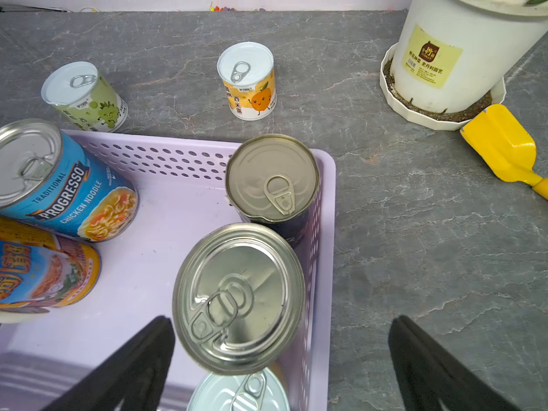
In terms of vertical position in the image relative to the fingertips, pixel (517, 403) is further down.
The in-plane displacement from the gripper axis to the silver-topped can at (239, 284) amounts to 0.027 metres left and 0.027 metres down.
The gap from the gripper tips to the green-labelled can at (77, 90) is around 0.384 metres.
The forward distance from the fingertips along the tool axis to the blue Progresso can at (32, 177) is 0.116 metres.
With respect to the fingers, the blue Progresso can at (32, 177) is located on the left.
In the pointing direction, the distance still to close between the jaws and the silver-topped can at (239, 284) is 0.051 metres.
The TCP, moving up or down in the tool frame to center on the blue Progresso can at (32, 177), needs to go 0.017 metres up.
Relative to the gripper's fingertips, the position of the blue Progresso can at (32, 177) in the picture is higher.
